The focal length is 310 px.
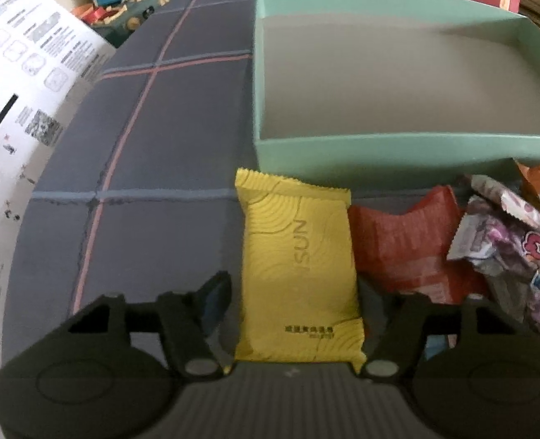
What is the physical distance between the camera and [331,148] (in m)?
0.160

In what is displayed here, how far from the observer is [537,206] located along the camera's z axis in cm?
14.6

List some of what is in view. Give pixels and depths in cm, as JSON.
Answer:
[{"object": "yellow pack", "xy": [298, 268], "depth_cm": 14.1}]

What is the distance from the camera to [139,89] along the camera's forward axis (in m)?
0.279

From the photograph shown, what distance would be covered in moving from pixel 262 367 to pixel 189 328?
1.03 inches

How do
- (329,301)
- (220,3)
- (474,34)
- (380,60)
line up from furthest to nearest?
(220,3) > (474,34) > (380,60) > (329,301)

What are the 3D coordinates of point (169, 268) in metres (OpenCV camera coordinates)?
(-0.064, 0.032, 0.187)

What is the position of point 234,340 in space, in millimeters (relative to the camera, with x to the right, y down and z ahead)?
(-20, 68, 164)

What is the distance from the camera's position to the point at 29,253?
19.8 cm

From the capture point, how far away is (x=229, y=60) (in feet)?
0.939

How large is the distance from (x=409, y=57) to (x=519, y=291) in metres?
0.259

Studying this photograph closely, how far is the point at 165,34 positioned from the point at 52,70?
0.185 metres

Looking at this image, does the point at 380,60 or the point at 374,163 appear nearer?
the point at 374,163

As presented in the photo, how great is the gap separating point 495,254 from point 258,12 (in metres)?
0.274

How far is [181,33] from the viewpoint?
33.2 centimetres

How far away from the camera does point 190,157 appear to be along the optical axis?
0.747 feet

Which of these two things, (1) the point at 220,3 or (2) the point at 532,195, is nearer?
(2) the point at 532,195

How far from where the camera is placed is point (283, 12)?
0.948 feet
